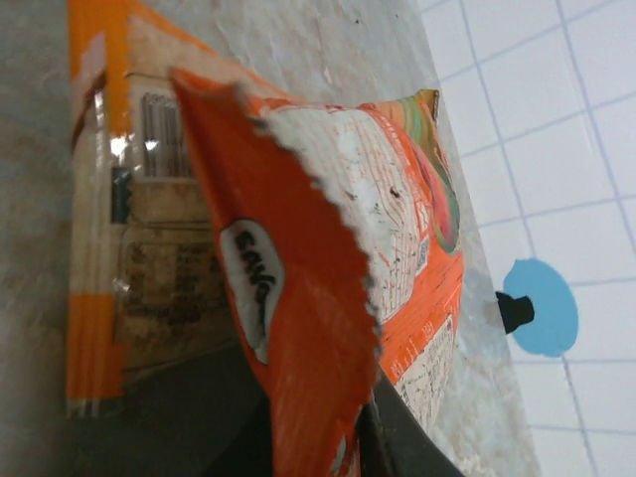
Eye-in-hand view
### What depth does the camera see the point at (274, 22) at?
I'd estimate 15.8 centimetres.

### Depth to the point at (390, 197), please.
That's 10.1 centimetres.

### In this picture, how far from the camera is the point at (154, 185)?
Approximately 7.7 centimetres.

### The point at (574, 145) is how far from the camera?
Roughly 32.5 centimetres from the viewpoint.

### Would you say the point at (356, 17) is behind the point at (250, 128), depth-wise, from the camera's view?
yes

### What is the depth value of the point at (538, 398)?
I'd estimate 35.2 centimetres.

